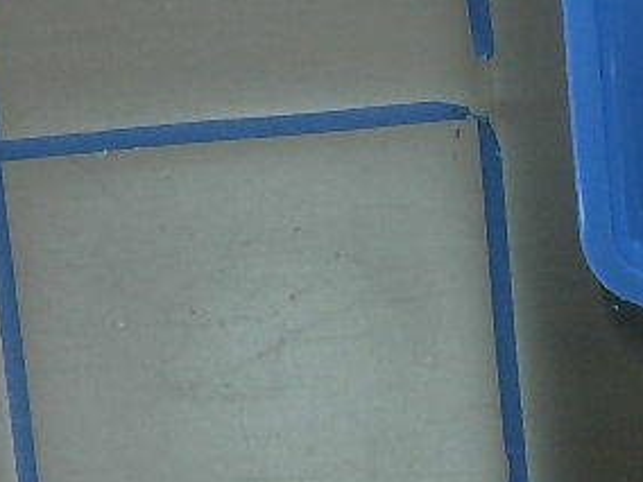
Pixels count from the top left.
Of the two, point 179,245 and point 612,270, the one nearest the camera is point 612,270.
